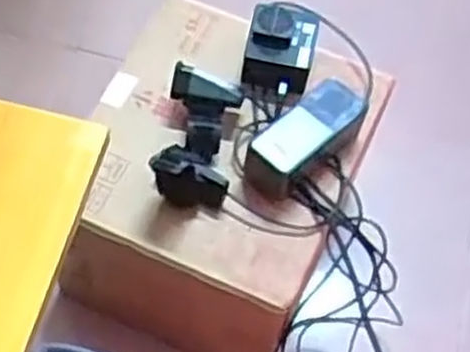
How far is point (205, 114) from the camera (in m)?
0.77
